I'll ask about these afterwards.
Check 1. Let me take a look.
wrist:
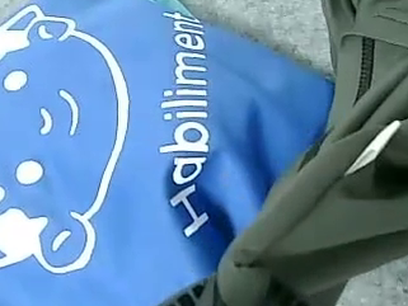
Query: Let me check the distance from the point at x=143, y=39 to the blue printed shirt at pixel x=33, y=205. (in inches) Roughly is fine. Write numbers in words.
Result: Three inches
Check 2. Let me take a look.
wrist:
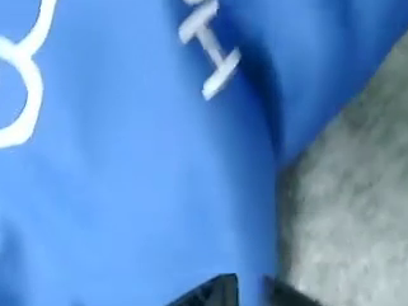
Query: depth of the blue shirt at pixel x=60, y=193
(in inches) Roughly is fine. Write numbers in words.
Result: Six inches
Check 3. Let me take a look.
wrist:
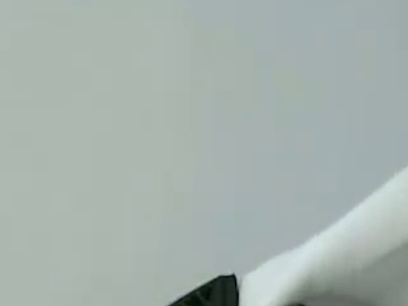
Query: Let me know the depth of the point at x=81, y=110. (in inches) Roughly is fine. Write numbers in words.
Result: Twenty inches
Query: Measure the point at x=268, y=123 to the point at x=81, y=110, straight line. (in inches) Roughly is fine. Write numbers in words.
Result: Six inches
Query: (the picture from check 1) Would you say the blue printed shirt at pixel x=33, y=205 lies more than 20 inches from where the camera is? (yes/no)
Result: No
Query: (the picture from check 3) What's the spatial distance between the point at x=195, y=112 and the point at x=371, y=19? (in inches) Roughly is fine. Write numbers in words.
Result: Seven inches
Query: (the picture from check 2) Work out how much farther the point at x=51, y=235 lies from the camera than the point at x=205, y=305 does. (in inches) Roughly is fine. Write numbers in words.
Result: Two inches
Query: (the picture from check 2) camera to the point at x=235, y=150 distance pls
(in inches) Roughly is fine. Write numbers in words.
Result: Five inches
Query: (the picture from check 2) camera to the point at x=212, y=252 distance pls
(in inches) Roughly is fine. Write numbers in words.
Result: Six inches
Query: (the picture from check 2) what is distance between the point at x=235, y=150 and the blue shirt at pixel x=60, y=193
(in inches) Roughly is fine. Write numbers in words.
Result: Two inches
